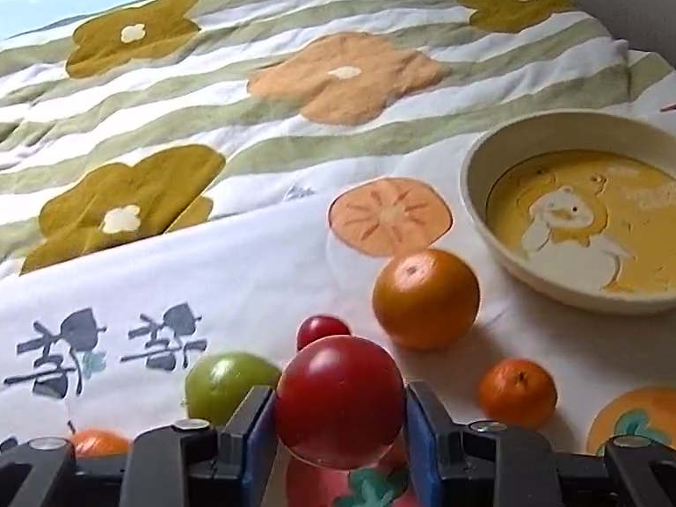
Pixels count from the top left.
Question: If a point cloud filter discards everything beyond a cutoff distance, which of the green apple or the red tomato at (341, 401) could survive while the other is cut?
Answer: the red tomato

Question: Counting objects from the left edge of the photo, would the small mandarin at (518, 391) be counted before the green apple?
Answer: no

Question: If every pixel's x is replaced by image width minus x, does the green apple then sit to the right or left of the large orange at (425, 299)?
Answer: right

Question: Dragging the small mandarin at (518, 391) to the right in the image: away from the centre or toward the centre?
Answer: away from the centre

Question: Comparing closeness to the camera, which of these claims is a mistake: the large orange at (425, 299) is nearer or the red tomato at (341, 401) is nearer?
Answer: the large orange is nearer

